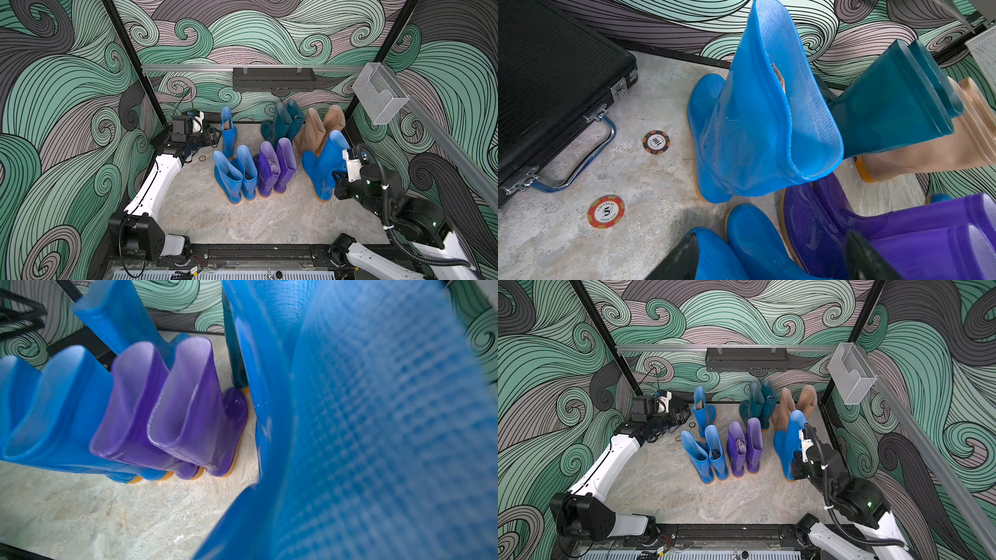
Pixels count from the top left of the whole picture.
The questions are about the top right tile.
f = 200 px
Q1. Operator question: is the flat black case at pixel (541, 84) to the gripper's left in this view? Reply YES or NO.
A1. YES

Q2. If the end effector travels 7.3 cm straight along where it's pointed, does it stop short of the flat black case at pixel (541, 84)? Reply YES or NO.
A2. YES

